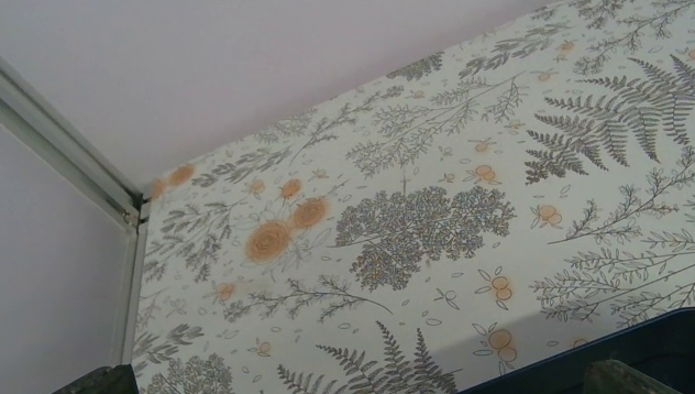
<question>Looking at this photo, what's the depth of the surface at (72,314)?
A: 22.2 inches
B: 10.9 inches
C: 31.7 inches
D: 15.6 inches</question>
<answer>D</answer>
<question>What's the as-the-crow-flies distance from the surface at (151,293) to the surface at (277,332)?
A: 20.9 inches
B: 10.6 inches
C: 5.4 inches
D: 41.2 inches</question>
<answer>C</answer>
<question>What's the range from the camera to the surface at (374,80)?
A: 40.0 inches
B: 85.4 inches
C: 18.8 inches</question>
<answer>C</answer>
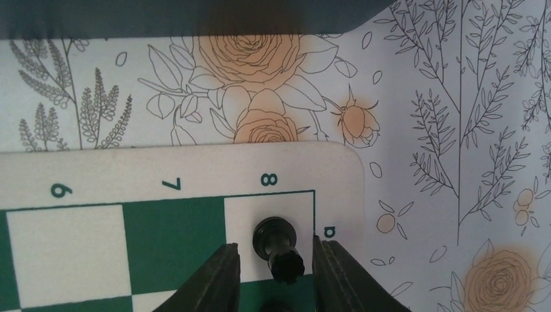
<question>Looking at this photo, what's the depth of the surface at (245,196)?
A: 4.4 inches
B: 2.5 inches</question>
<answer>A</answer>
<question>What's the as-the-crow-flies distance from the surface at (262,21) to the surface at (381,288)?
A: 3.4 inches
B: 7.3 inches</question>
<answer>A</answer>
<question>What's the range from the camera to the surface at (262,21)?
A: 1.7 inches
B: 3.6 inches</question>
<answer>B</answer>
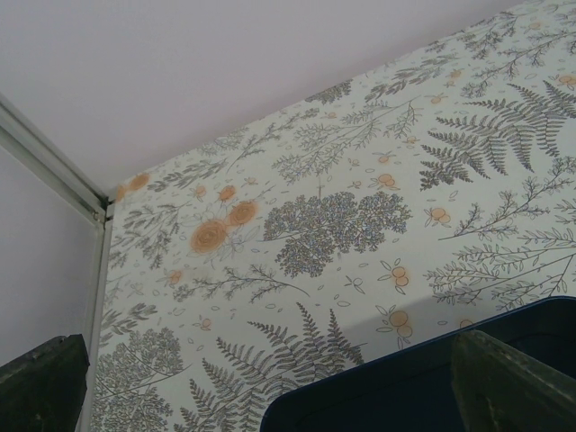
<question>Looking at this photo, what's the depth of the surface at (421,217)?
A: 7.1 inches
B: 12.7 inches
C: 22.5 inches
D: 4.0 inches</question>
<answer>B</answer>
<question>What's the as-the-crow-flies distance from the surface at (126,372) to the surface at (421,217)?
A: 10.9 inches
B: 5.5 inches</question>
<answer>A</answer>
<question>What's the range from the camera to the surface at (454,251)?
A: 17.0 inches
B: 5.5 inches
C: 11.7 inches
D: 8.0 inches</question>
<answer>C</answer>
